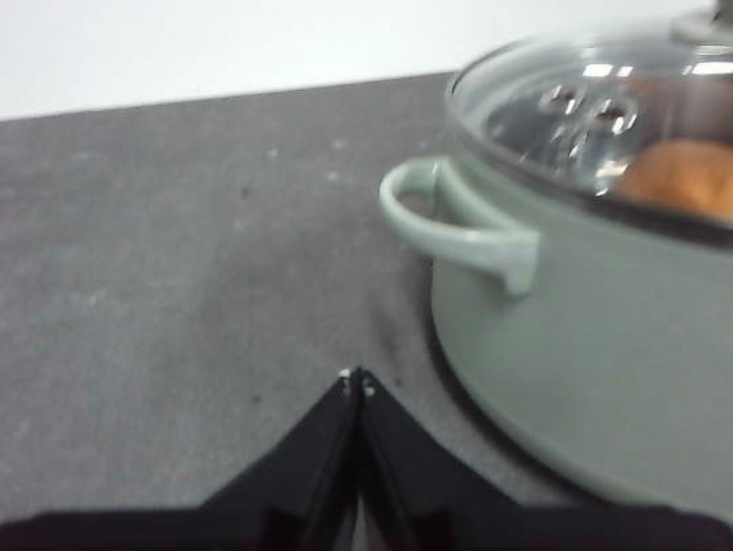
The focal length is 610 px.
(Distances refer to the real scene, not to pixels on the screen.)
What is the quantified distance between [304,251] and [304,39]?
0.388 m

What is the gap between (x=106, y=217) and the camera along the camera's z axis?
1.551 ft

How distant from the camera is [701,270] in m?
0.167

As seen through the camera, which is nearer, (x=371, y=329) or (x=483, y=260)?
(x=483, y=260)

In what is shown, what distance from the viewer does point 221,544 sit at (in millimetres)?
53

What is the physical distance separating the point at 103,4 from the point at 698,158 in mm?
614

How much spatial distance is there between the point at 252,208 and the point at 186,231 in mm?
54

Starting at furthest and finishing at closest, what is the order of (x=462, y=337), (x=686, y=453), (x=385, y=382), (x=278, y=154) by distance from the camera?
1. (x=278, y=154)
2. (x=385, y=382)
3. (x=462, y=337)
4. (x=686, y=453)

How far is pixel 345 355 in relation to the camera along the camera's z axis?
1.087 feet

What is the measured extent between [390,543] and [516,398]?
158 millimetres

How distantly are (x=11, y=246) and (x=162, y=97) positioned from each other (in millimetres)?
327

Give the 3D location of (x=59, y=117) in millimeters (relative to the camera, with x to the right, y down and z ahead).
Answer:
(-343, -177, 676)

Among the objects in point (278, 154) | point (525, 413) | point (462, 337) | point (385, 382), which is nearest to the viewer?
point (525, 413)

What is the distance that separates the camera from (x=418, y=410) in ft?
0.974

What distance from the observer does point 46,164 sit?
1.860 ft

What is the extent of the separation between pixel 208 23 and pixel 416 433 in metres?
0.681

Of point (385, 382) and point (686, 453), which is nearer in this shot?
point (686, 453)

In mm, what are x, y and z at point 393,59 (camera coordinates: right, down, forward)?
(33, -264, 743)

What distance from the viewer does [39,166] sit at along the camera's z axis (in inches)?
22.22

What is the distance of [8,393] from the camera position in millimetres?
316

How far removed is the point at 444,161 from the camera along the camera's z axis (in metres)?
0.250

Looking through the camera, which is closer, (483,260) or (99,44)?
(483,260)

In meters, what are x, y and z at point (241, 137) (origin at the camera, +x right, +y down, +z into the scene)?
(-0.124, -0.138, 0.603)
